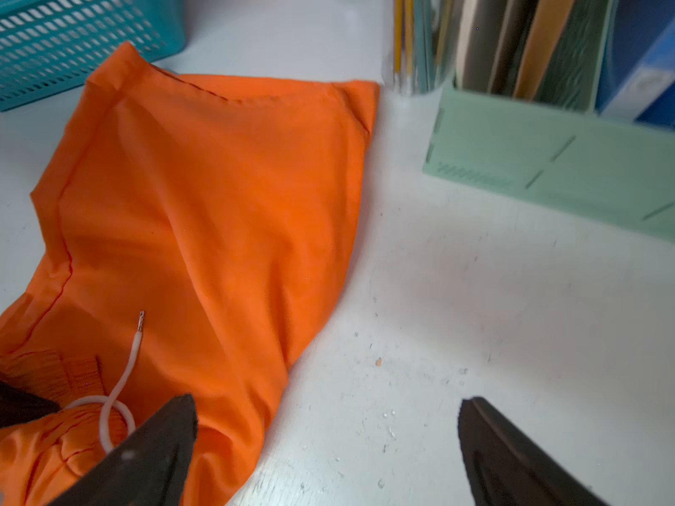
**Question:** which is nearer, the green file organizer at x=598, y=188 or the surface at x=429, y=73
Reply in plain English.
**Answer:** Should be the green file organizer at x=598, y=188.

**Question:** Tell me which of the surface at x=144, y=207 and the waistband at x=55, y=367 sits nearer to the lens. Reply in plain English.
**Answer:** The waistband at x=55, y=367 is the nearer one.

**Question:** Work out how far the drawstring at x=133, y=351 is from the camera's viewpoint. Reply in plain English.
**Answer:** Roughly 241 mm.

